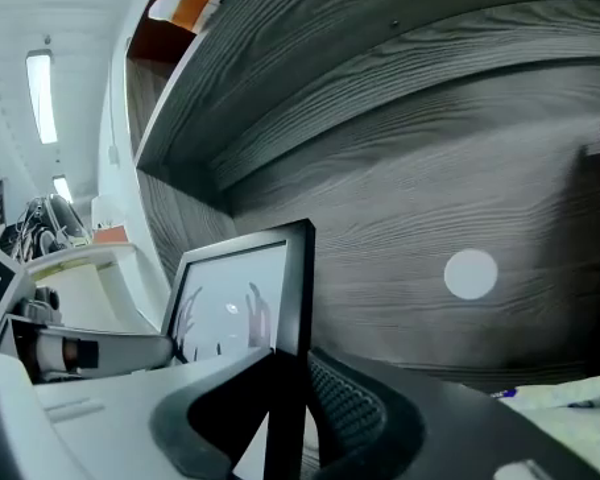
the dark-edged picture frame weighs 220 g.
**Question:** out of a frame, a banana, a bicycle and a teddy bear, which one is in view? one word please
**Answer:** frame

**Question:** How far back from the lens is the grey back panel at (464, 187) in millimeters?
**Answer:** 139

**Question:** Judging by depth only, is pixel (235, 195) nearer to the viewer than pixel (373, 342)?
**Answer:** nope

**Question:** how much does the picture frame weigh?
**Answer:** the picture frame weighs 220 g.

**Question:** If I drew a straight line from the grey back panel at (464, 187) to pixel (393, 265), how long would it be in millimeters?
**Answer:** 98

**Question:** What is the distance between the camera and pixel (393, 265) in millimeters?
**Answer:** 193

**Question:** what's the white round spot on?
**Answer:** the grey wood-grain panel

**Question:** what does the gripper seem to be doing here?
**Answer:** handling a dark picture frame

